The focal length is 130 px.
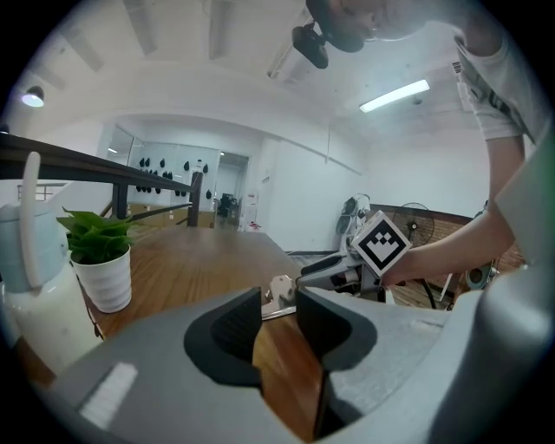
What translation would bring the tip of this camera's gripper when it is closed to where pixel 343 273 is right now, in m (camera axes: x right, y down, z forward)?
(0.096, 0.027, 0.081)

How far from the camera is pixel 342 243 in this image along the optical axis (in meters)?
2.624

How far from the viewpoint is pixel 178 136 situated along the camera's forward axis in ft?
8.936

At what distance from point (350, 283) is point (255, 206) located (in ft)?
9.987

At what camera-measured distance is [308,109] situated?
2.099 m

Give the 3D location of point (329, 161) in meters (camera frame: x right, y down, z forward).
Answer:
(1.041, -1.290, 2.487)

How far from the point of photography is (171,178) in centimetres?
292.2

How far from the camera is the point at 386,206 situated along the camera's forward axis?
2.499 meters

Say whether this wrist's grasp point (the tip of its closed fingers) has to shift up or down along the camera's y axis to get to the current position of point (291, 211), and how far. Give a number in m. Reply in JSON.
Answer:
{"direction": "up", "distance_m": 0.280}

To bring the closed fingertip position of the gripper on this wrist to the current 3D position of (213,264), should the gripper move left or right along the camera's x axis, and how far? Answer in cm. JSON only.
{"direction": "left", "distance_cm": 20.3}

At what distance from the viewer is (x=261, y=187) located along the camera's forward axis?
2950 millimetres

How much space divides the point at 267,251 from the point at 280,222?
179.5cm

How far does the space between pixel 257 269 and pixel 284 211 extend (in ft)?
6.530

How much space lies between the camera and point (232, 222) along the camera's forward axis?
451.2cm

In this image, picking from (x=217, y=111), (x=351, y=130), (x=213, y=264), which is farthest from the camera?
(x=351, y=130)

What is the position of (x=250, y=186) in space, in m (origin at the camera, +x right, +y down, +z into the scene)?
(-0.850, -1.106, 3.725)

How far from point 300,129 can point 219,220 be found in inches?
160.91

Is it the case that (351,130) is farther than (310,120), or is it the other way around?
(351,130)

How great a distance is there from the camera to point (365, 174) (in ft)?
9.618

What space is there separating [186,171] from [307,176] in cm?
322.5

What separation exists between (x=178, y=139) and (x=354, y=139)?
465.9 centimetres

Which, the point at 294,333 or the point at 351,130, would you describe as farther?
the point at 351,130

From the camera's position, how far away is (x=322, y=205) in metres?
2.599

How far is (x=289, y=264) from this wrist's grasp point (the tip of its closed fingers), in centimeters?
36.1

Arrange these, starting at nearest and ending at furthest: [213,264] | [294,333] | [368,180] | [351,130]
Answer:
1. [294,333]
2. [213,264]
3. [351,130]
4. [368,180]

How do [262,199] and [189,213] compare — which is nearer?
[189,213]

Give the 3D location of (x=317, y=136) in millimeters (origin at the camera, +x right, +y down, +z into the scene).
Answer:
(766, -1725, 2263)
